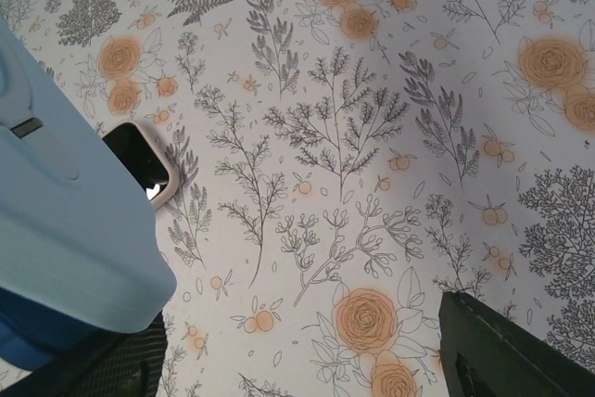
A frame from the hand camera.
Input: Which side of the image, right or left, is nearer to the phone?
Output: left
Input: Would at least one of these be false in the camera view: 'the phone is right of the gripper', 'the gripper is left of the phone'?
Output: yes
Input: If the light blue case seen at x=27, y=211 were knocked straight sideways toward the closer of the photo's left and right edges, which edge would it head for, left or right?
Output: left
